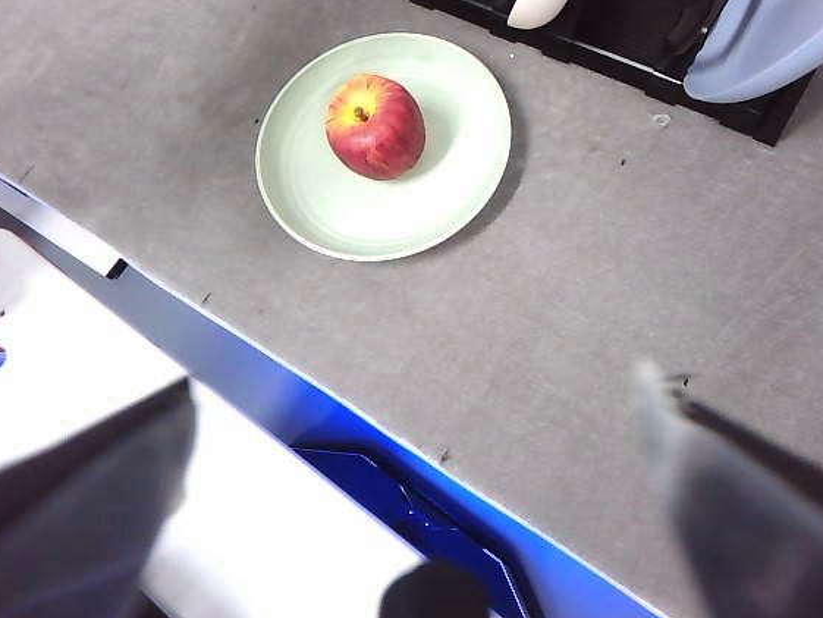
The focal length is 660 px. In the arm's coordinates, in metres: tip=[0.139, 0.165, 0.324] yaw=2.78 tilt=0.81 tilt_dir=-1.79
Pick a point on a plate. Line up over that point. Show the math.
Plate: pixel (383, 220)
Going straight down, the gripper lands at: (491, 515)
Error right in the picture ≈ -0.074 m
Error up in the picture ≈ 0.209 m
Picture right, in the arm's axes = (cos(yaw), sin(yaw)) = (cos(2.78), sin(2.78)) = (-0.935, 0.354)
Picture up, in the arm's axes = (-sin(yaw), cos(yaw)) = (-0.354, -0.935)
Move = error right × picture right + error up × picture up = -0.074 × (-0.935, 0.354) + 0.209 × (-0.354, -0.935) = (-0.005, -0.222) m
New position = tip + move = (0.139, 0.165) + (-0.005, -0.222) = (0.134, -0.057) m
Distance to move = √((-0.005)² + (-0.222)²) = 0.222 m
Lined up already (within 0.02 m)? 0.222 ≥ 0.02, so no
